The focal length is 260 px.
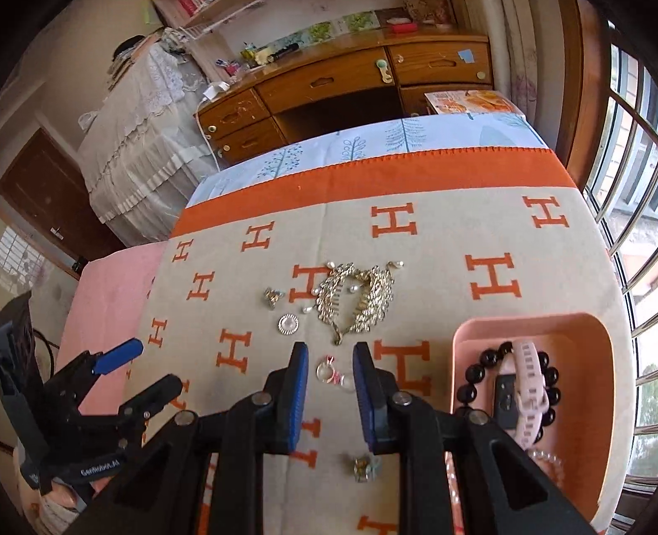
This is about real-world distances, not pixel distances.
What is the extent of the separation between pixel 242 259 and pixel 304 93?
2.550ft

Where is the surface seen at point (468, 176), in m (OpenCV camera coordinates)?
(0.160, -0.107, 0.251)

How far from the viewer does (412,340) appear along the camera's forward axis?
7.48 inches

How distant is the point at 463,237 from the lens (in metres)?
0.217

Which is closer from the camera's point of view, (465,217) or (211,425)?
(211,425)

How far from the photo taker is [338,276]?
24.4 centimetres

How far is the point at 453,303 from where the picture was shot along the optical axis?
0.192 metres

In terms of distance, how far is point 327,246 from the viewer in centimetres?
27.1

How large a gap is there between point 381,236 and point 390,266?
0.037 metres

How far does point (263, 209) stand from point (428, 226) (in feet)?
0.745

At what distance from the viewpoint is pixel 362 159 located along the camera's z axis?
32.7cm

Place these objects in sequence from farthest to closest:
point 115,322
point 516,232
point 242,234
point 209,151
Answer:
1. point 209,151
2. point 115,322
3. point 242,234
4. point 516,232

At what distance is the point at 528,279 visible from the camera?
0.173m

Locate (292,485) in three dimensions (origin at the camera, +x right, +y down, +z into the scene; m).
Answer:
(-0.031, 0.182, 0.156)

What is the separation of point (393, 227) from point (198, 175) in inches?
45.87

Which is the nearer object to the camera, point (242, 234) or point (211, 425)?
point (211, 425)

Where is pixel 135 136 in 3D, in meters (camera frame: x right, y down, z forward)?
(-1.034, -0.724, 0.942)

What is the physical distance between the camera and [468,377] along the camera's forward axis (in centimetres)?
14.9

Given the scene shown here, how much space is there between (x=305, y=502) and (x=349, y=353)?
5.54 inches

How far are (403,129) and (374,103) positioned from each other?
1.926 feet

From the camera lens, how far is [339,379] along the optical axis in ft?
0.636

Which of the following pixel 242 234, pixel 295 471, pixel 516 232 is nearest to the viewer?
pixel 295 471

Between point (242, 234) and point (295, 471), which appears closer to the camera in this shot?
point (295, 471)
